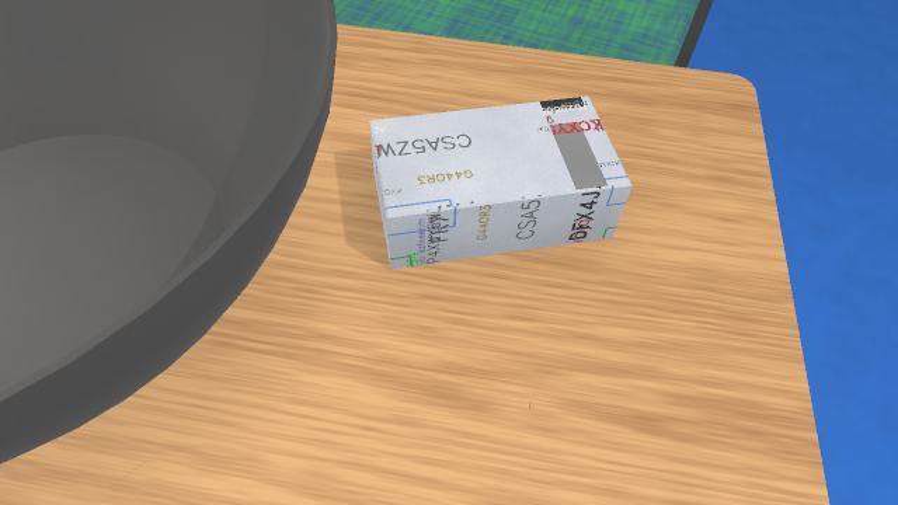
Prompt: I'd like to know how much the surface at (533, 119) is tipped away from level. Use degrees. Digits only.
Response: 0

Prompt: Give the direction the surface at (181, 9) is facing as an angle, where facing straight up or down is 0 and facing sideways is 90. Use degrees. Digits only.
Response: 60

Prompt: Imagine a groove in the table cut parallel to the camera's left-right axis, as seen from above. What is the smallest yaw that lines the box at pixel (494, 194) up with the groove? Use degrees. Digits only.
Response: 11

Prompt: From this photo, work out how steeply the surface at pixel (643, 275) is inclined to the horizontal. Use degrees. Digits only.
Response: 0

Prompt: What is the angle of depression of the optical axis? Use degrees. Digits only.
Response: 54

